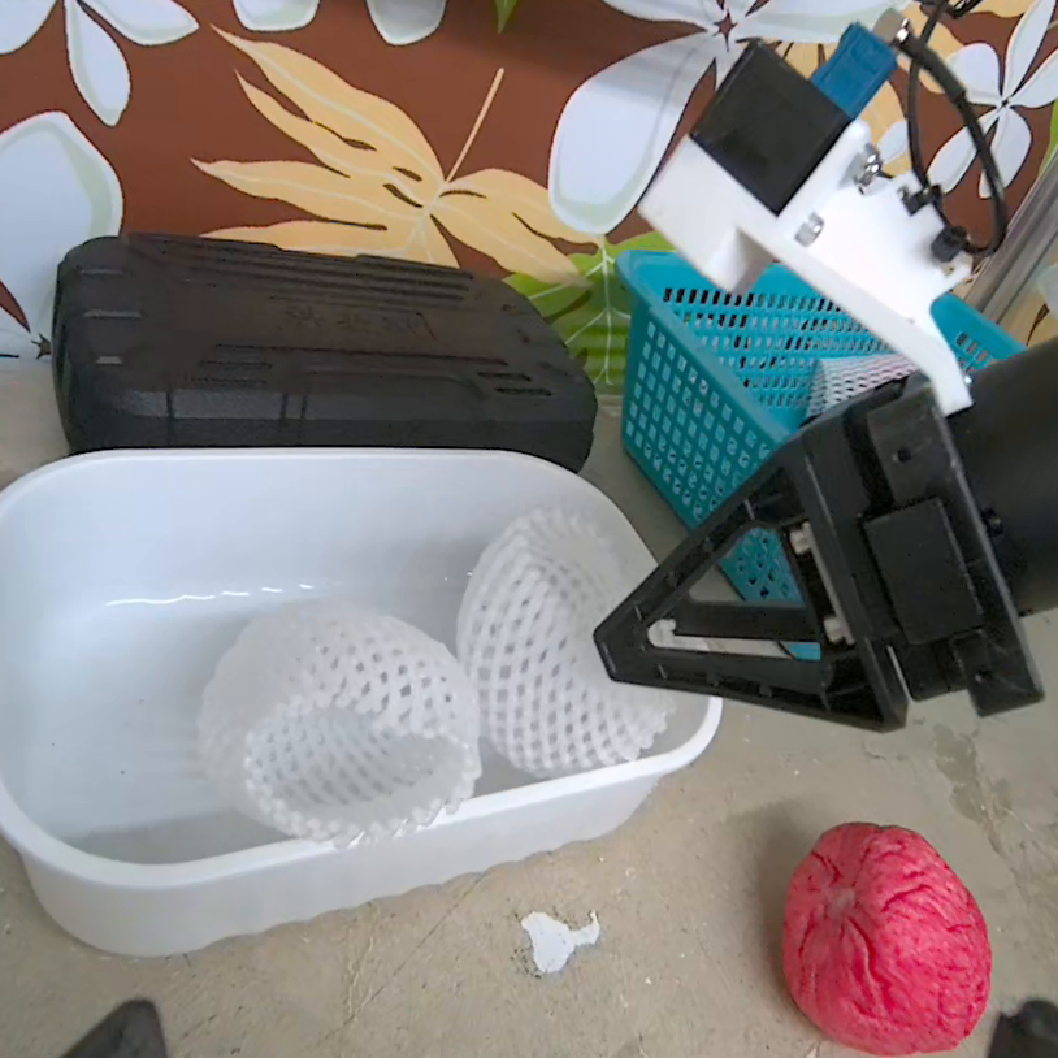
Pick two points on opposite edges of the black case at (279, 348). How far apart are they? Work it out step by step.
Physical span ~ 23.9 cm
Edge pixels: (58, 341), (573, 358)
Span in pixels = sqrt((573 - 58)**2 + (358 - 341)**2) = 515 px
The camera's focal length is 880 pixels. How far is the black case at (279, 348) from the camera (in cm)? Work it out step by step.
Depth = focal length * physical span / span in pixels = 880 * 23.9 / 515 = 40.8 cm
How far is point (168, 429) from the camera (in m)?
0.345
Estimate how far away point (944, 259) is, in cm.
21.0
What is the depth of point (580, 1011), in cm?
29.8
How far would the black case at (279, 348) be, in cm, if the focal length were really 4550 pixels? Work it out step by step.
Depth = focal length * physical span / span in pixels = 4550 * 23.9 / 515 = 211.2 cm
